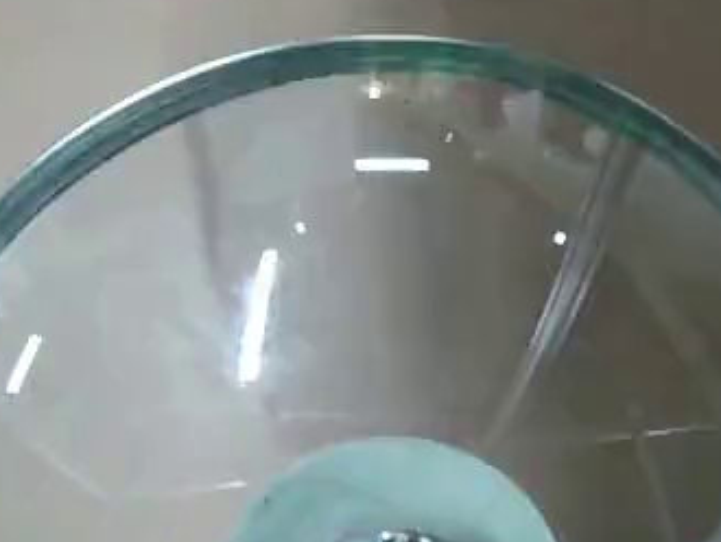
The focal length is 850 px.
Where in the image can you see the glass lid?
(374,272)

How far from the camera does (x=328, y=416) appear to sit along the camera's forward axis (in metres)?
0.289

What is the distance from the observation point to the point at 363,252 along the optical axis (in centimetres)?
26.7

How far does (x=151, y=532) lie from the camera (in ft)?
1.064

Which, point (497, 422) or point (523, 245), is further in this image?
point (497, 422)

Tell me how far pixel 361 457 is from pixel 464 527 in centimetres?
2.3

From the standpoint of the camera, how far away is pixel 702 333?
0.244 m

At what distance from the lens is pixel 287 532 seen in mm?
146

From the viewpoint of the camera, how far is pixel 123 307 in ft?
0.855

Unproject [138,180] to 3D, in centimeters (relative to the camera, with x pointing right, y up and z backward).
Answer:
(-5.7, 2.3, -22.7)

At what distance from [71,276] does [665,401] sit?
0.184 meters

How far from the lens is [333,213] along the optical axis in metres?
0.255

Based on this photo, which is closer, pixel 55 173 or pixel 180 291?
pixel 55 173

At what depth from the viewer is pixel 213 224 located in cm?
24.7

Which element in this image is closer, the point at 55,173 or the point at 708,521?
the point at 55,173

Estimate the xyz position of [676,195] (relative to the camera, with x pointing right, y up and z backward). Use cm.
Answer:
(8.2, 2.0, -21.4)

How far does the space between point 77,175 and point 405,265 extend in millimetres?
109

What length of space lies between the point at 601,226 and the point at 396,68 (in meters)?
0.080
